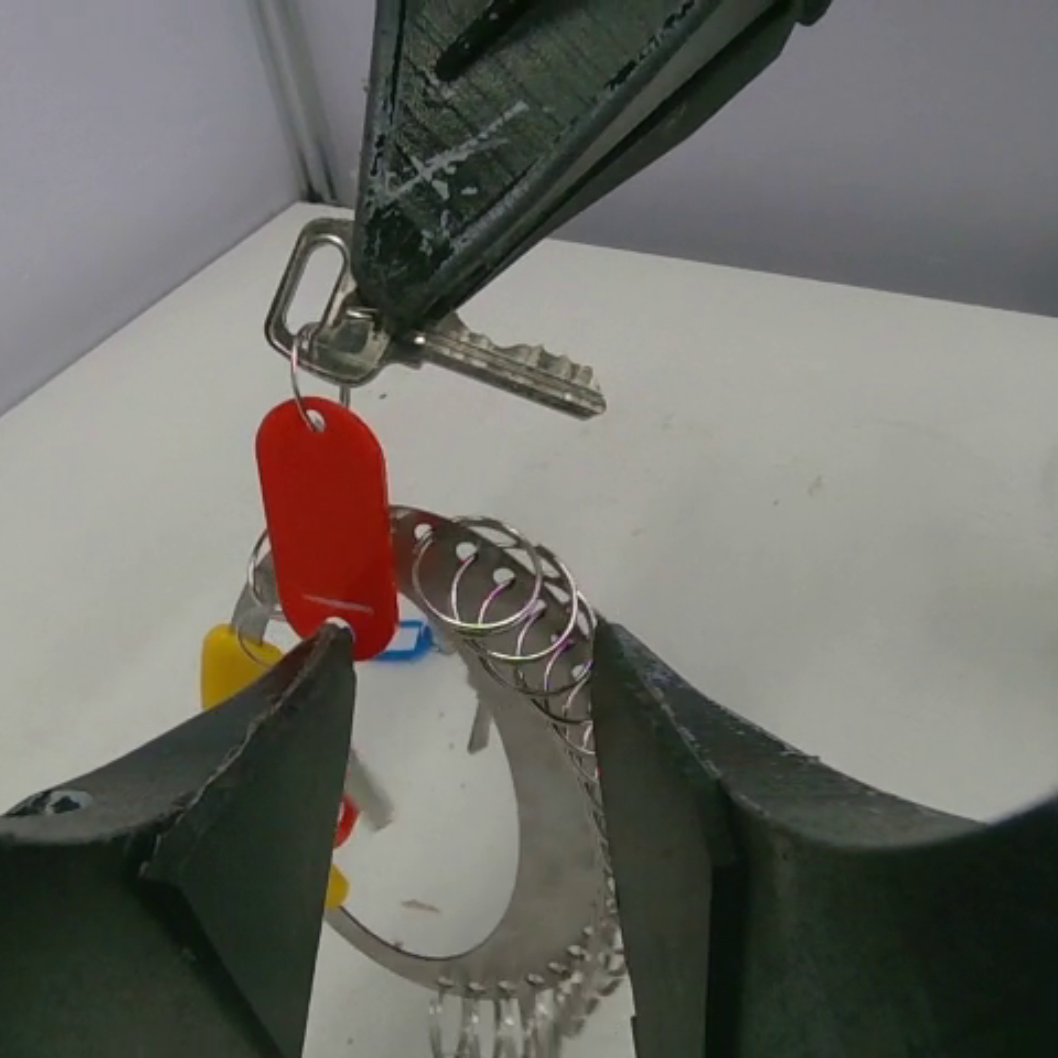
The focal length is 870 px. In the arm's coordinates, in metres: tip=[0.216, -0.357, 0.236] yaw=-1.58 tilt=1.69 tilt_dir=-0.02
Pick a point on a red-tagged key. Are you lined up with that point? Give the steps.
Red-tagged key: pixel (320, 474)
Where the gripper would land, going straight down: (558, 1041)
Offset right in the picture ~ -0.019 m
Offset up in the picture ~ 0.007 m
Picture right, in the arm's axes = (cos(yaw), sin(yaw)) = (cos(-1.58), sin(-1.58)) = (-0.009, -1.000)
Picture up, in the arm's axes = (-sin(yaw), cos(yaw)) = (1.000, -0.009)
Move = offset right * picture right + offset up * picture up = -0.019 * (-0.009, -1.000) + 0.007 * (1.000, -0.009) = (0.007, 0.019) m
Target = tip + move = (0.216, -0.357) + (0.007, 0.019) = (0.223, -0.338) m
Length of the move = sqrt(0.007**2 + 0.019**2) = 0.02025 m
Lined up (within 0.02 m)? 0.02025 >= 0.02, so no
